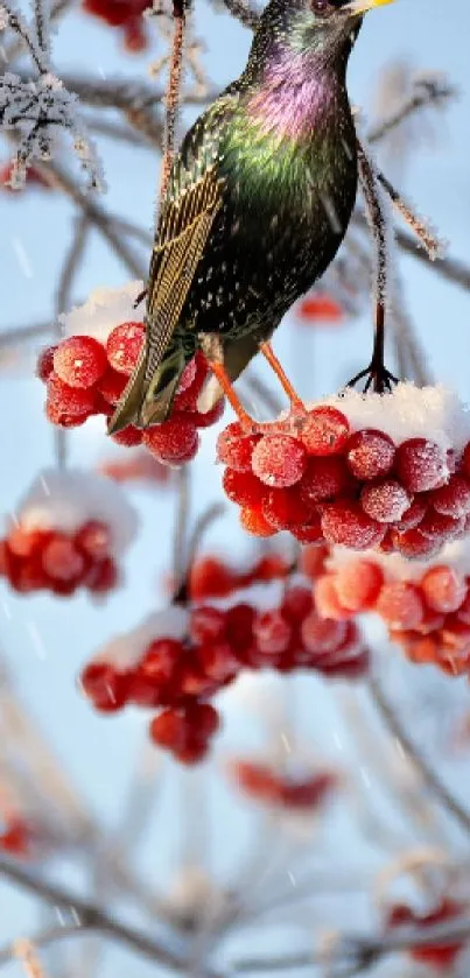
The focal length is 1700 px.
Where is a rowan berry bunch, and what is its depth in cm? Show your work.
Location: (214, 662)
Edge pixels: (88, 695), (353, 625)
Apparent span = √((353 - 88)² + (695 - 625)²) = 274 px
Real span ≈ 11.3 cm
Distance from the camera = focal length × real span / apparent span = 1700 × 11.3 / 274 = 70.1 cm
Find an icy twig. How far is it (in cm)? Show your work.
Location: (413, 219)
Edge pixels: (377, 171), (440, 255)
Apparent span = √((440 - 377)² + (255 - 171)²) = 105 px
Real span ≈ 3.1 cm
Distance from the camera = focal length × real span / apparent span = 1700 × 3.1 / 105 = 50.2 cm
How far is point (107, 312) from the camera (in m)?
0.54
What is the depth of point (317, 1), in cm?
43.8
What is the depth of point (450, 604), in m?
0.62
